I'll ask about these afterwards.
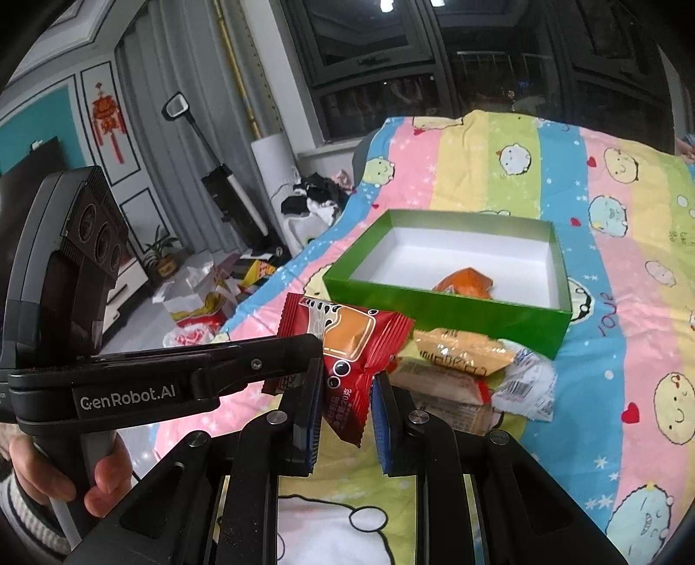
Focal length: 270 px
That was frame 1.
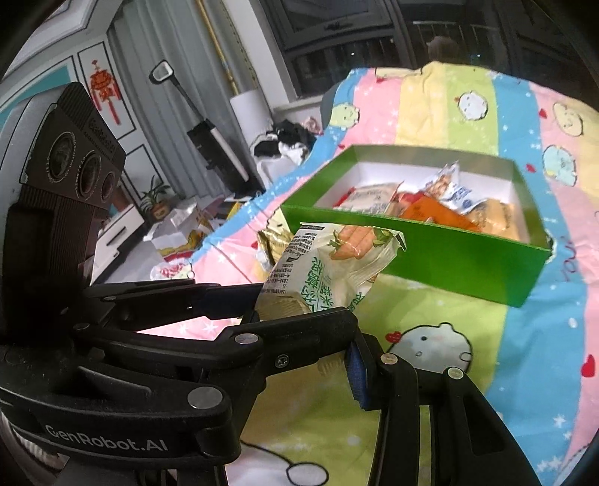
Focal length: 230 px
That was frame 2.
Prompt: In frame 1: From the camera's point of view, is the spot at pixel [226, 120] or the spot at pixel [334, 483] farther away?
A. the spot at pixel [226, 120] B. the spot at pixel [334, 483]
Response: A

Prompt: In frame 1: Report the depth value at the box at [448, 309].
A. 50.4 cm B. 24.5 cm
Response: B

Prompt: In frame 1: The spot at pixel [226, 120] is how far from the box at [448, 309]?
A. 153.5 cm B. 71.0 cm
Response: A

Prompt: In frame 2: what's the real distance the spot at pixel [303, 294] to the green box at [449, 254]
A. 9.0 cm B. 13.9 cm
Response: B

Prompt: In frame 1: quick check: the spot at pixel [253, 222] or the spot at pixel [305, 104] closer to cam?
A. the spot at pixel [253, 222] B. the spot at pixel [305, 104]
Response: B

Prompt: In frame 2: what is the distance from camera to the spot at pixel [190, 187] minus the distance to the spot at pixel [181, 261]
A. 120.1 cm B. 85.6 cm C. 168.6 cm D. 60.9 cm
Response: A

